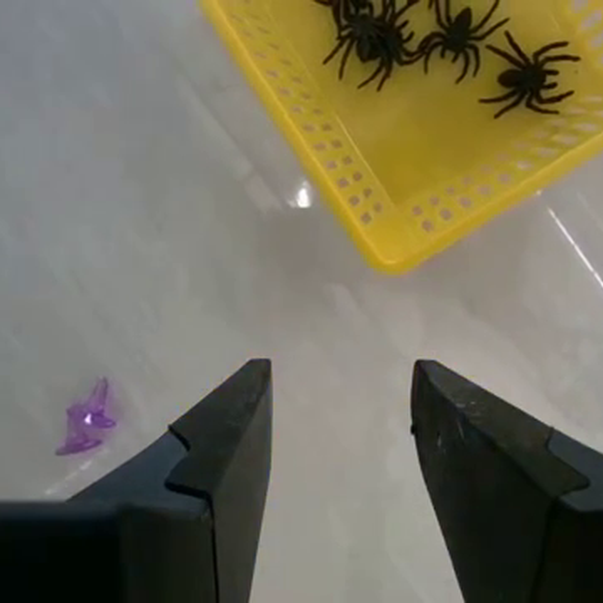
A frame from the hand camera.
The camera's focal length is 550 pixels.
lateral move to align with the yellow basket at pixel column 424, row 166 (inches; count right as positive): 1.4
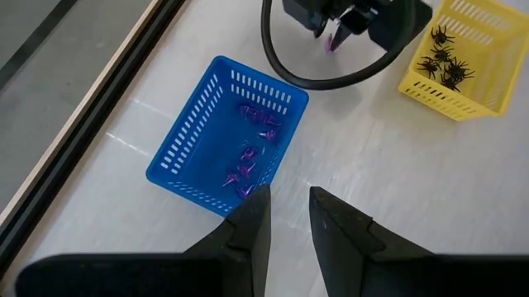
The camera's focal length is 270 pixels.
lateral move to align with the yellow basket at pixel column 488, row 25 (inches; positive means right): 11.1
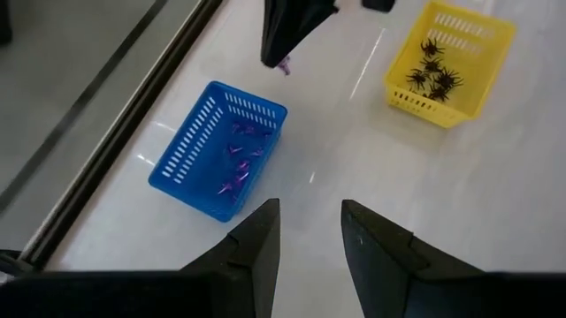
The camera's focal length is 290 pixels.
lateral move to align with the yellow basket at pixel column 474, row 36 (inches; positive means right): 9.6
